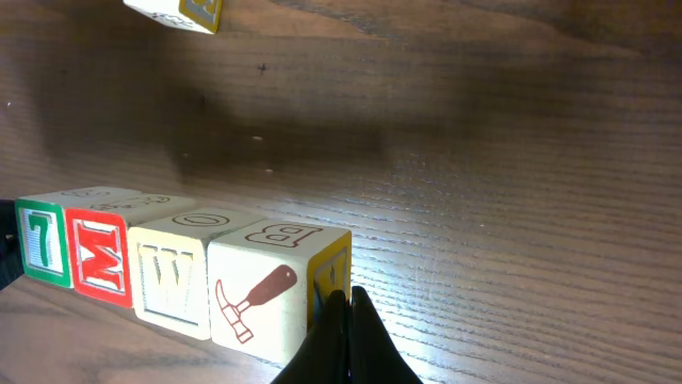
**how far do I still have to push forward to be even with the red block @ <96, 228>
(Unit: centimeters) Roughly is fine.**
2 cm.

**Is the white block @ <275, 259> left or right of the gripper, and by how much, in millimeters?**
Left 15 mm.

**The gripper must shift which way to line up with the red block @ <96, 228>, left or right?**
Left.

